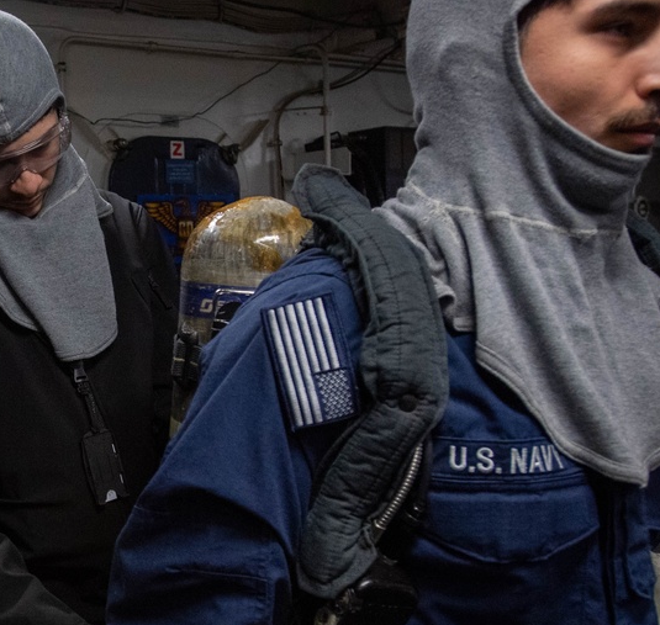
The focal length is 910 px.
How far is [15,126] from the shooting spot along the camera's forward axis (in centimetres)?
159

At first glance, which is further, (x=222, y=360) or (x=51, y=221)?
(x=51, y=221)

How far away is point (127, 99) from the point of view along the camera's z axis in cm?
470

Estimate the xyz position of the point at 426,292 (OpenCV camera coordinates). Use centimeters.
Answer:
(10, -2, 97)

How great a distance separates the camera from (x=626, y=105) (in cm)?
104

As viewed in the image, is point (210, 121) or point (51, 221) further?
point (210, 121)

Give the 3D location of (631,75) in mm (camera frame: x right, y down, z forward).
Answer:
(336, -264, 1038)

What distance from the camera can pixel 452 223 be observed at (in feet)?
3.49

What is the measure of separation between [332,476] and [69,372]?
2.69 ft

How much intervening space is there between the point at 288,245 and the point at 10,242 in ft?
2.01

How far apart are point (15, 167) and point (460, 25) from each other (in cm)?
93

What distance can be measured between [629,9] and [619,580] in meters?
0.65

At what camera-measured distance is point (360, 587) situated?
95 centimetres

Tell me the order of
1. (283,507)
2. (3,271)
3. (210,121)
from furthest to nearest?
(210,121) → (3,271) → (283,507)

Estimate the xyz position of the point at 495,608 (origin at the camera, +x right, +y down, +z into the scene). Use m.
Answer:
(0.18, 0.33, 1.01)

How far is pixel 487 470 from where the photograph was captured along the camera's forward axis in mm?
988

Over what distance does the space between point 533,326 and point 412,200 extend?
0.23 m

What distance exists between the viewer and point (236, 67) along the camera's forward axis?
511 cm

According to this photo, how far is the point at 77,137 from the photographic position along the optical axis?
4.53 m

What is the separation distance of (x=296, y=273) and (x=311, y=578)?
0.35 m

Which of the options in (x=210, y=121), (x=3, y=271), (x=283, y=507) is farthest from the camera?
(x=210, y=121)

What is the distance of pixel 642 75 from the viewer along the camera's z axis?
1038 mm
